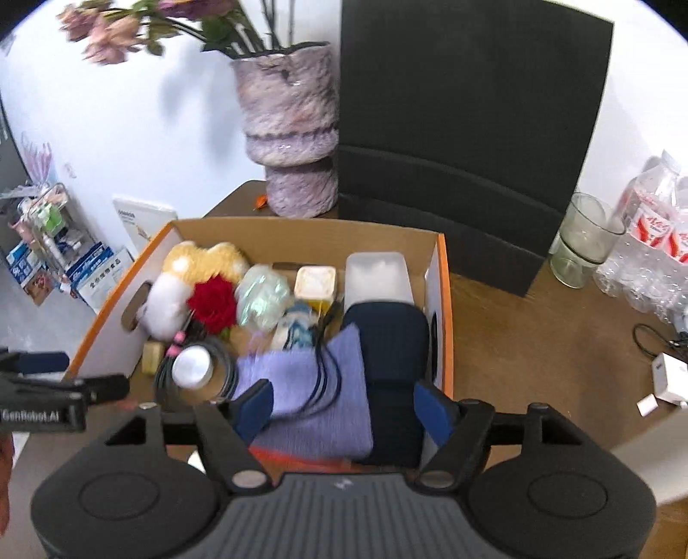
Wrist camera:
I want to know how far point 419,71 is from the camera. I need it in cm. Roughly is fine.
about 22 cm
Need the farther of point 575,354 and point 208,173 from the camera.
point 208,173
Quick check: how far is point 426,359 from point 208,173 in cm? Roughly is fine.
about 59 cm
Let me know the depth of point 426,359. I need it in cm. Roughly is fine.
about 24 cm
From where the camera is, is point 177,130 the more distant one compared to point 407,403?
yes
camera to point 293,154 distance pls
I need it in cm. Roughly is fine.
about 33 cm
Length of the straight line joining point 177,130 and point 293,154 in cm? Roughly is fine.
about 40 cm
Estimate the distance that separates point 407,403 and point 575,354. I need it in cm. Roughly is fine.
about 22 cm
